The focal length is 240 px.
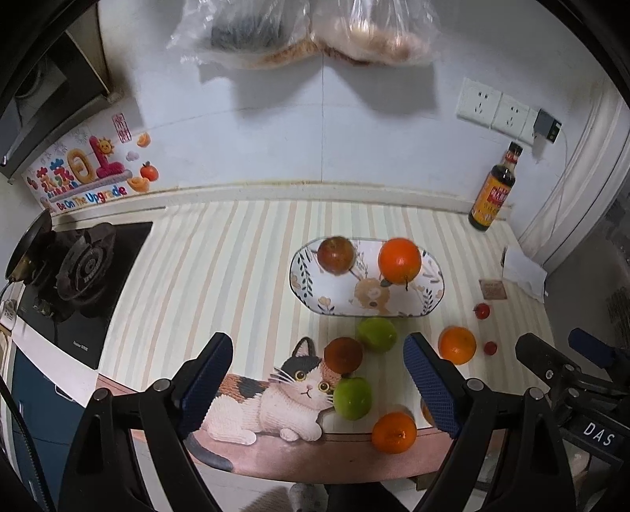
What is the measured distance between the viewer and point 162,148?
426 millimetres

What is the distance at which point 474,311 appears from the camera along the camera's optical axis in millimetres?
387

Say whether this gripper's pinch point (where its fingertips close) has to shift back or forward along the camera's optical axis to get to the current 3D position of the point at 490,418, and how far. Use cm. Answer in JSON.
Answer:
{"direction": "back", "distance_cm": 8.0}

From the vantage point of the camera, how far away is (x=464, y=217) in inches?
20.96

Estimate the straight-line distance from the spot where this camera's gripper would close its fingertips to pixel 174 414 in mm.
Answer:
87

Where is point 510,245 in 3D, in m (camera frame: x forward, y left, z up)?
(0.482, -0.512, 0.057)

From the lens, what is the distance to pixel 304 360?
34.9 centimetres

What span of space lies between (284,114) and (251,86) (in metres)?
0.09

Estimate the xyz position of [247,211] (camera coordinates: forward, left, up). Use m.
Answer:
(0.533, 0.161, 0.131)

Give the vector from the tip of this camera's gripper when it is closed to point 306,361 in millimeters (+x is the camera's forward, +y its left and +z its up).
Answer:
(217, 14, -108)

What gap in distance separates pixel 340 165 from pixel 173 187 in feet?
1.40

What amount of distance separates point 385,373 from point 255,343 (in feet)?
0.69

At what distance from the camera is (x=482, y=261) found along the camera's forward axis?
0.45 meters

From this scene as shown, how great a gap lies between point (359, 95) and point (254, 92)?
190mm

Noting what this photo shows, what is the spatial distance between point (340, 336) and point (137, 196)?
662 millimetres

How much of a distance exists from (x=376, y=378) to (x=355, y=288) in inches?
6.14

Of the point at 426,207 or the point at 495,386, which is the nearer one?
the point at 495,386

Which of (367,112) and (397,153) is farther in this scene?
(397,153)

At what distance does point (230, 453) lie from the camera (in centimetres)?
25.9

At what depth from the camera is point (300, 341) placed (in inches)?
14.43

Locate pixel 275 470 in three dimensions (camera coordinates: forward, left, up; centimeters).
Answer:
(24.9, 5.9, -28.8)

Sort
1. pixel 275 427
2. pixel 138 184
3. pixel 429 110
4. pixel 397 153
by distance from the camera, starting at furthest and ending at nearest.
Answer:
pixel 138 184, pixel 397 153, pixel 429 110, pixel 275 427

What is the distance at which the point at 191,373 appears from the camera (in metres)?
0.08

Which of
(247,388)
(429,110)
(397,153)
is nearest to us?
(247,388)

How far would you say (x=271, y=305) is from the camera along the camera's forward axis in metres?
0.40

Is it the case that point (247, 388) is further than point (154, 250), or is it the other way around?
point (154, 250)

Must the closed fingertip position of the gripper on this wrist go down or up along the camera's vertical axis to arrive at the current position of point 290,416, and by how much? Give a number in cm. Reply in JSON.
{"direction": "down", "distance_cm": 18.0}
